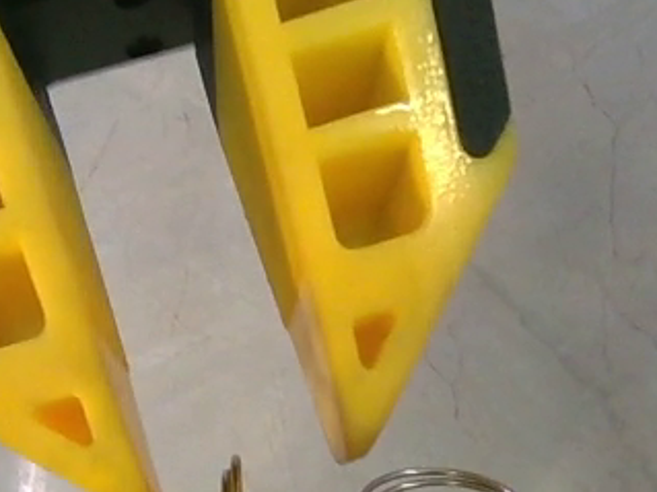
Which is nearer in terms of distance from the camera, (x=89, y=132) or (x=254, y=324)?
(x=254, y=324)

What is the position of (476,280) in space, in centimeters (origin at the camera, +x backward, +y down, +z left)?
(-28.7, 1.3, -5.0)

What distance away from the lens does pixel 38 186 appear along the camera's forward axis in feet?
0.260

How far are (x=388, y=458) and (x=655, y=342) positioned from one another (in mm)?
96

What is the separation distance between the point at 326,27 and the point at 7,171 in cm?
3.5

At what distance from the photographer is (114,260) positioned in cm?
29.1

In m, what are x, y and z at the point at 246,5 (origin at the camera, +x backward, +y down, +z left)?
(-0.082, -0.024, 0.008)

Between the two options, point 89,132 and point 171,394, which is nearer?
point 171,394

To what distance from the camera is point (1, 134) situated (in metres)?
0.078

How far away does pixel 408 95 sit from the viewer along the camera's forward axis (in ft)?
0.282

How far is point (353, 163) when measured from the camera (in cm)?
8.6

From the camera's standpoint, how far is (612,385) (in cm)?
26.4

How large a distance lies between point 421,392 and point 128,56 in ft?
0.534

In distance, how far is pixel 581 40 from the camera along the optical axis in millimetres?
354

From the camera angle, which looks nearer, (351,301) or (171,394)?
(351,301)

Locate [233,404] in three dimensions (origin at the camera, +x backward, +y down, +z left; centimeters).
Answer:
(-25.9, 5.2, 3.1)

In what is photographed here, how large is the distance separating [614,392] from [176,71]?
0.213 m

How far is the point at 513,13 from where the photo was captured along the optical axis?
364 mm

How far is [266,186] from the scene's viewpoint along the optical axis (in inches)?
3.36

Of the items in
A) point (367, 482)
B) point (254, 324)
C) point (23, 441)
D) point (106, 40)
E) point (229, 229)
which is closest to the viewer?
point (23, 441)

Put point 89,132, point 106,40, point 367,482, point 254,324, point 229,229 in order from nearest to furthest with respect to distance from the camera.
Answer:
point 106,40
point 367,482
point 254,324
point 229,229
point 89,132
